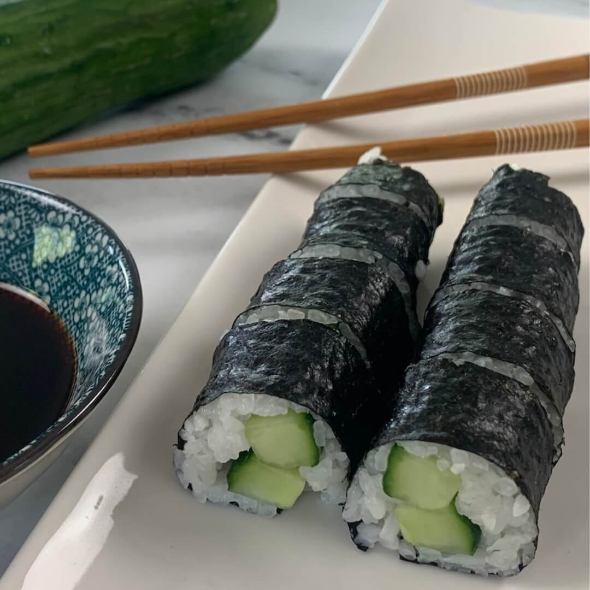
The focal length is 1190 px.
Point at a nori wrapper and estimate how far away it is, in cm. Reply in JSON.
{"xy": [496, 334], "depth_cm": 22.4}
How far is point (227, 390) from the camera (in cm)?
21.5
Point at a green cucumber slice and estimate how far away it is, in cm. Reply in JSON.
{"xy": [438, 529], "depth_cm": 21.0}
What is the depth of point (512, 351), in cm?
22.1
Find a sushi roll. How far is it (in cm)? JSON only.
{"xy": [481, 390], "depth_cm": 21.2}
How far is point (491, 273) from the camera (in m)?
0.240
